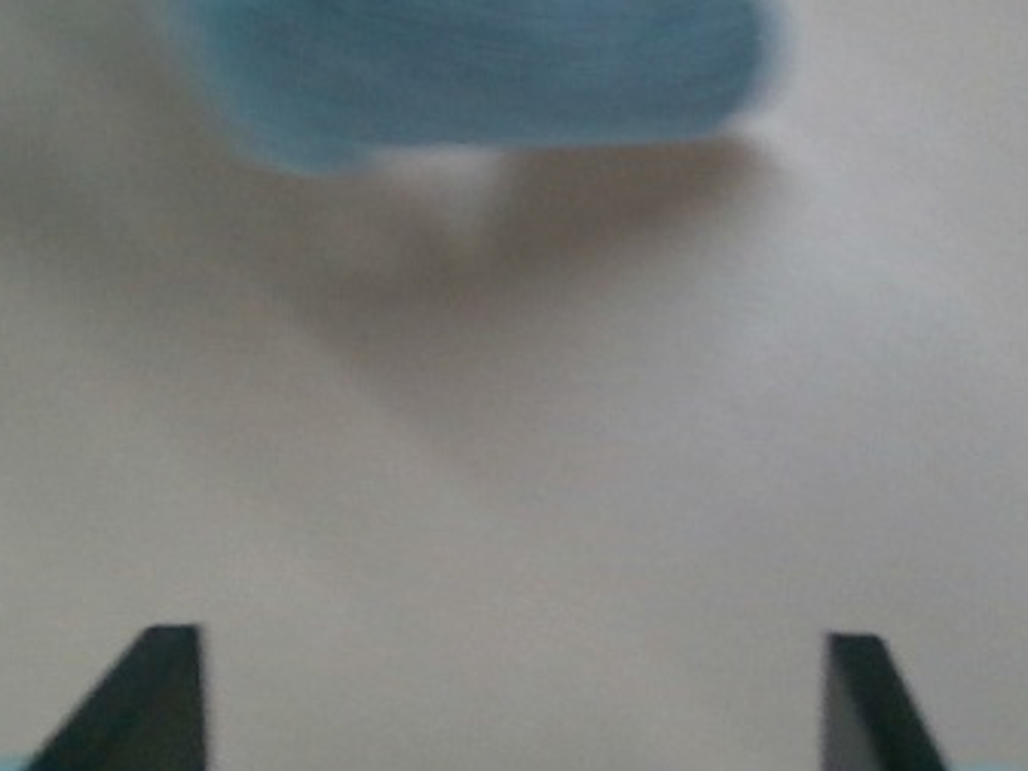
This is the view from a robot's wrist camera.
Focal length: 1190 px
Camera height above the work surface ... 0.509 m
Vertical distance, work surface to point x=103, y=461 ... 0.000 m
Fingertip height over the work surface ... 0.338 m
